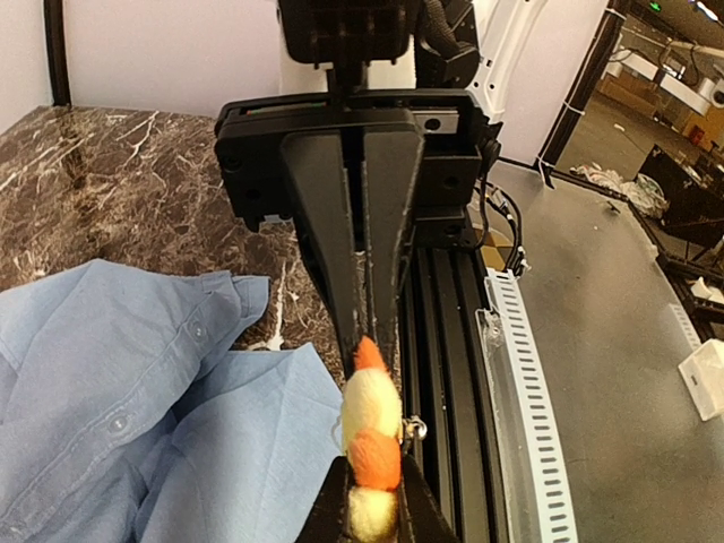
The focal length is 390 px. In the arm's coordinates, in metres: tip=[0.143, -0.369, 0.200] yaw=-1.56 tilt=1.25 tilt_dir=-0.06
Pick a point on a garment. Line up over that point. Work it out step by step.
Garment: pixel (131, 412)
Spot straight below the gripper: (364, 475)
Error right in the image ≈ -0.105 m
Error up in the image ≈ 0.043 m
Image right, in the arm's axes = (cos(yaw), sin(yaw)) = (cos(-1.56), sin(-1.56)) = (0.011, -1.000)
Image up, in the arm's axes = (-sin(yaw), cos(yaw)) = (1.000, 0.011)
Move = error right × image right + error up × image up = -0.105 × (0.011, -1.000) + 0.043 × (1.000, 0.011) = (0.042, 0.105) m
Goal = tip + move = (0.143, -0.369) + (0.042, 0.105) = (0.185, -0.264) m
Length of the move = √(0.042² + 0.105²) = 0.113 m
Lined up before moving (within 0.02 m)? 0.113 ≥ 0.02, so no
